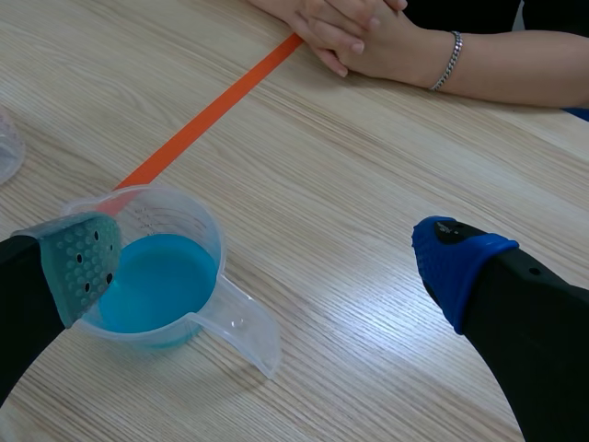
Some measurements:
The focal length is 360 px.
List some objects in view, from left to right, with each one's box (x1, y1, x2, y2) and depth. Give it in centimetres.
- clear plastic cup: [0, 107, 25, 184], 31.6 cm
- clear plastic measuring cup: [63, 186, 281, 378], 26.4 cm
- blue liquid: [92, 234, 217, 333], 26.3 cm
- orange tape strip: [116, 34, 303, 189], 35.2 cm
- silver chain bracelet: [430, 31, 463, 91], 40.4 cm

